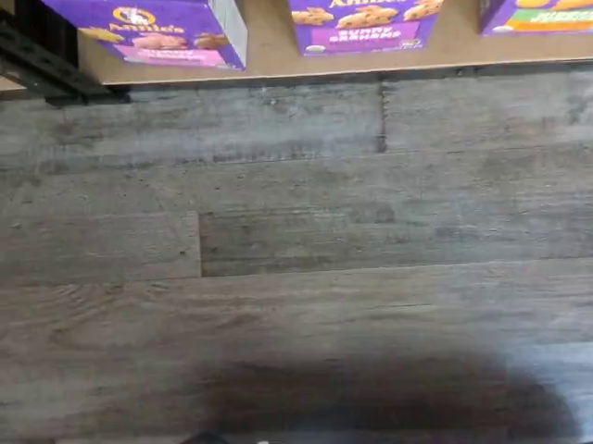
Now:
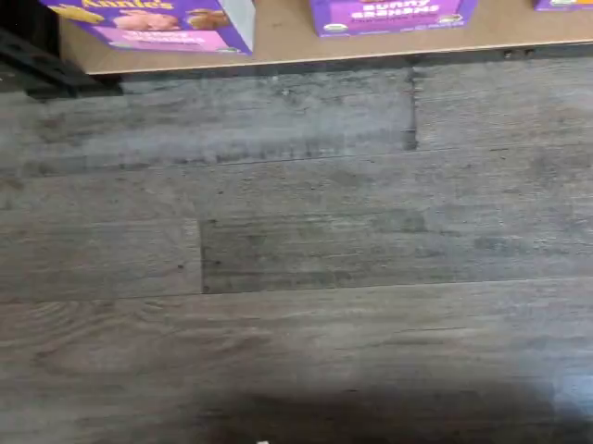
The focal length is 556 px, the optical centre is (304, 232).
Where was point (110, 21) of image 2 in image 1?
[129, 41]
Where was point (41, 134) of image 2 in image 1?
[56, 137]
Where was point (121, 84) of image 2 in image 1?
[130, 93]
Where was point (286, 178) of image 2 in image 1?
[274, 175]
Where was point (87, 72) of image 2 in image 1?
[102, 83]
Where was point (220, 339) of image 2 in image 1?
[216, 316]
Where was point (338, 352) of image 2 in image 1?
[320, 327]
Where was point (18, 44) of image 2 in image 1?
[49, 60]
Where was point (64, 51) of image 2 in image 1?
[82, 65]
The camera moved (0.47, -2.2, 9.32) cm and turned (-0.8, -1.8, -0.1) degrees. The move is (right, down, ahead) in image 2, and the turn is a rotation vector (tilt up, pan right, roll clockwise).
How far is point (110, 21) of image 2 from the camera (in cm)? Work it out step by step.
Same point in image 1: (129, 41)
Lens distortion: small
Corrected for the turn = (129, 41) rotated by (0.8, 1.8, 0.1) degrees = (148, 34)
Shift in x = 148 - 110 = 38 px
Pixels from centre = 148 - 304 = -156 px
Depth = (focal length × move right - pixels from centre × move ahead) / shift = (556 × 0.47 - (-156) × 9.32) / 38 = (261.32 - (-1453.92)) / 38 = 1715.24 / 38 = 45.1 cm
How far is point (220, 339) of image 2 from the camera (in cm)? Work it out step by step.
Same point in image 1: (216, 316)
Lens distortion: small
Corrected for the turn = (216, 316) rotated by (0.8, 1.8, 0.1) degrees = (234, 308)
Shift in y = 308 - 339 = -31 px
Pixels from centre = 308 - 232 = 76 px
Depth = (focal length × move down - pixels from centre × move ahead) / shift = (556 × (-2.2) - 76 × 9.32) / (-31) = (-1223.2 - 708.32) / (-31) = -1931.52 / (-31) = 62.3 cm
